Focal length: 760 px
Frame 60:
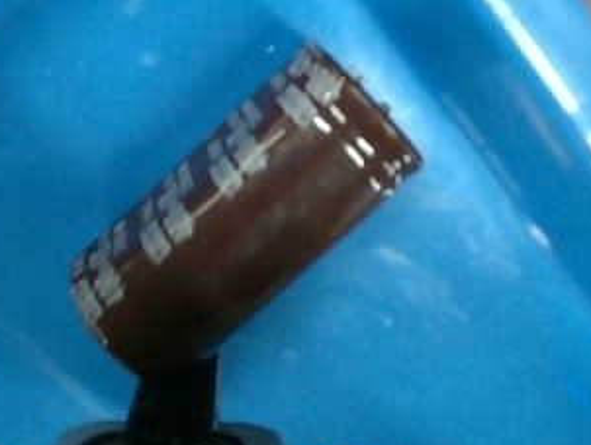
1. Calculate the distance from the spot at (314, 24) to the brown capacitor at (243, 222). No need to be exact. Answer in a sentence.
That's roughly 4 centimetres.
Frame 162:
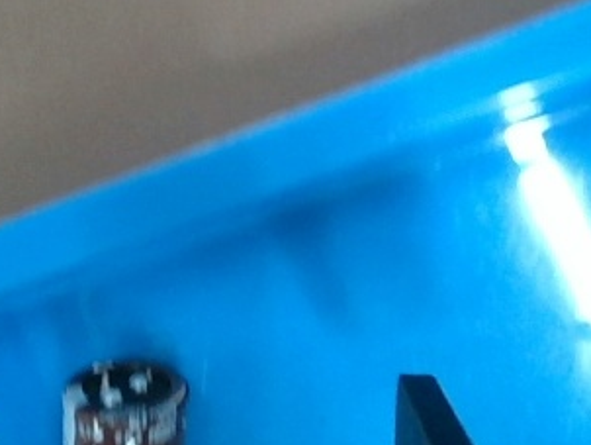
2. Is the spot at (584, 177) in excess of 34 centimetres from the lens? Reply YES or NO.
NO
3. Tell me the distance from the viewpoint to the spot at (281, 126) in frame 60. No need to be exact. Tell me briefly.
Roughly 12 centimetres from the viewpoint.
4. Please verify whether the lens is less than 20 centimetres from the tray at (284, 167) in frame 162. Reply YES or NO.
YES
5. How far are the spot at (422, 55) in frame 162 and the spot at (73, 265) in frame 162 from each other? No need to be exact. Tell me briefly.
Around 9 centimetres.
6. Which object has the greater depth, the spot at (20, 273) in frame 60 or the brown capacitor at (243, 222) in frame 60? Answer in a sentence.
The spot at (20, 273) in frame 60 is farther.
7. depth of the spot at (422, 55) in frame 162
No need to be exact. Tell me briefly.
Roughly 17 centimetres from the viewpoint.
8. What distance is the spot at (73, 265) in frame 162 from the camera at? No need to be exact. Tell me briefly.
Around 16 centimetres.
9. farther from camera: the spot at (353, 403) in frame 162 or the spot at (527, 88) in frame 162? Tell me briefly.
the spot at (353, 403) in frame 162
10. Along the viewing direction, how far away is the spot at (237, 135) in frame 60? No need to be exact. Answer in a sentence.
I'd estimate 12 centimetres.
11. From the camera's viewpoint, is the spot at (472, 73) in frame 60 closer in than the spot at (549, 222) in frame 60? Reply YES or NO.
YES
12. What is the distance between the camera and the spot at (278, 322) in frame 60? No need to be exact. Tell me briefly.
Roughly 16 centimetres.
